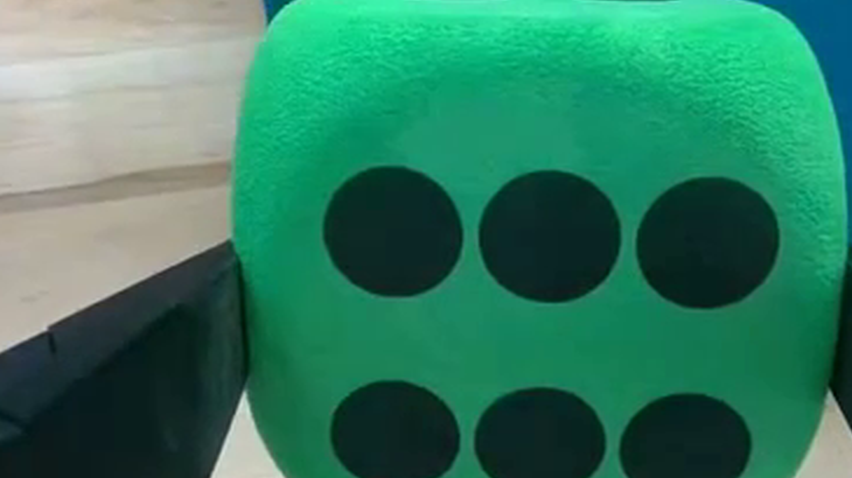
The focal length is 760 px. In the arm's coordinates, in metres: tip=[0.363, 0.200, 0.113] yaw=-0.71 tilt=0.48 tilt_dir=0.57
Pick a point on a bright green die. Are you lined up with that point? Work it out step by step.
Bright green die: at (545, 336)
Where the gripper would land: (536, 264)
Error right in the picture ≈ -0.002 m
Error up in the picture ≈ -0.008 m
Picture right, in the arm's axes = (cos(yaw), sin(yaw)) = (cos(-0.71), sin(-0.71)) = (0.758, -0.652)
Picture up, in the arm's axes = (-sin(yaw), cos(yaw)) = (0.652, 0.758)
Move = error right × picture right + error up × picture up = -0.002 × (0.758, -0.652) + (-0.008) × (0.652, 0.758) = (-0.007, -0.005) m
New position = tip + move = (0.363, 0.200) + (-0.007, -0.005) = (0.356, 0.195) m
Length of the move = √((-0.007)² + (-0.005)²) = 0.009 m
Lined up (within 0.02 m)? 0.009 < 0.02, so yes
